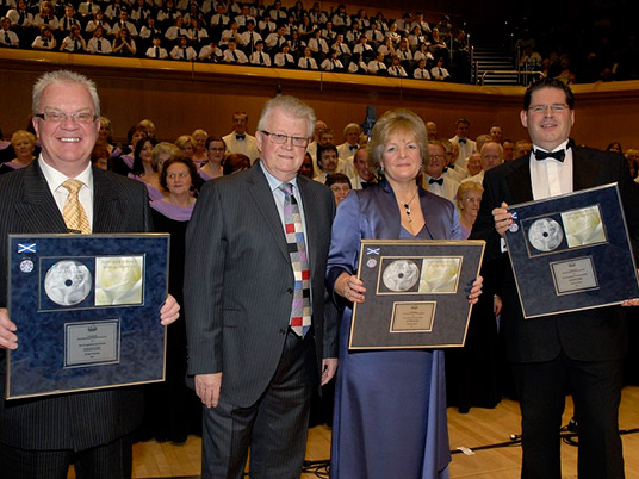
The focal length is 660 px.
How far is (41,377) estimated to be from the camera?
6.65 ft

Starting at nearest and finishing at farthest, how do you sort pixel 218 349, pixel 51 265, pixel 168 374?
pixel 51 265, pixel 218 349, pixel 168 374

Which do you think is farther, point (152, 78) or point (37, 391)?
point (152, 78)

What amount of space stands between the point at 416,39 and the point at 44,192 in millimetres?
16457

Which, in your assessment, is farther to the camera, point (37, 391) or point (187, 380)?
point (187, 380)

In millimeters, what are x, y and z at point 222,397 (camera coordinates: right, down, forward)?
(-403, 655, 2724)

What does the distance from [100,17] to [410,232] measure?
1216cm

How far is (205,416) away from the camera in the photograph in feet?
9.17

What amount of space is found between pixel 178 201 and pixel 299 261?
8.57ft

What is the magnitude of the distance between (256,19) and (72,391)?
15.5 m

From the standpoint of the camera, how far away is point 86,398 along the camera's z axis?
2.25 meters

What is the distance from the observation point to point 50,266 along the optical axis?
6.58 ft

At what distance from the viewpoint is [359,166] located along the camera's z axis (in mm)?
6898

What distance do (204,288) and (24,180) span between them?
80cm

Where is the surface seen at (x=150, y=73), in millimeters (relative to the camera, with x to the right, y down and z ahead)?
(-3429, -3380, 13321)

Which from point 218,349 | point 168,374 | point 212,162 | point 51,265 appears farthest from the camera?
point 212,162

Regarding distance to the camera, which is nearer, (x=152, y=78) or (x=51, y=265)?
(x=51, y=265)

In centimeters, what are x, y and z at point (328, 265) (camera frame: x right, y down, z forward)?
(4, 12, 300)

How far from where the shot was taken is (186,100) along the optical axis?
1367 centimetres

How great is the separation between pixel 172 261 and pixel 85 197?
2.46 meters

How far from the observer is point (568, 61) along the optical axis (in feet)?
55.0

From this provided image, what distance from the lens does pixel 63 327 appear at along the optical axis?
207cm

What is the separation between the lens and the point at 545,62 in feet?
57.0
